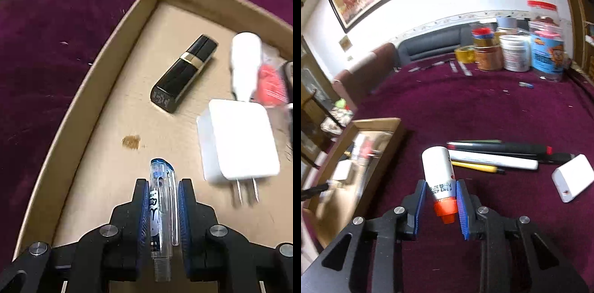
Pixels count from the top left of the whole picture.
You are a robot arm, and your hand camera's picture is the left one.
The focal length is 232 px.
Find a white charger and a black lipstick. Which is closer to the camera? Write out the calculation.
White charger: at (237, 145), depth ≈ 13.1 cm
Black lipstick: at (184, 74), depth ≈ 15.1 cm
Depths: 13.1 < 15.1
Closer to the camera: white charger
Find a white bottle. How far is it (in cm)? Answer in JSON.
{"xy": [245, 66], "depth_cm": 16.8}
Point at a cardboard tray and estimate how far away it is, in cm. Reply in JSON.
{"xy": [100, 96], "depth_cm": 13.7}
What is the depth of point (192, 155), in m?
0.147
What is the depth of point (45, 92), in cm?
13.8
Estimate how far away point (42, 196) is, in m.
0.092
